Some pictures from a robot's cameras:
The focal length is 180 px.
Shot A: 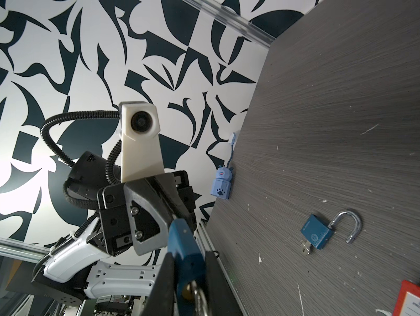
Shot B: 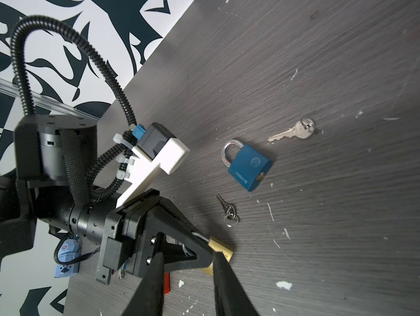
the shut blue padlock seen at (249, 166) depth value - 19.2 cm
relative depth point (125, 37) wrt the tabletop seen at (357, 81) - 33.7 cm
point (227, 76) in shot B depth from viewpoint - 26.9 cm
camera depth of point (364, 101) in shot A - 31.0 cm
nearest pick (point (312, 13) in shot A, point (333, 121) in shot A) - Point (333, 121) in shot A
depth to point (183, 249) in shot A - 8.3 cm
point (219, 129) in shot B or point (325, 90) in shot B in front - Point (325, 90) in shot B
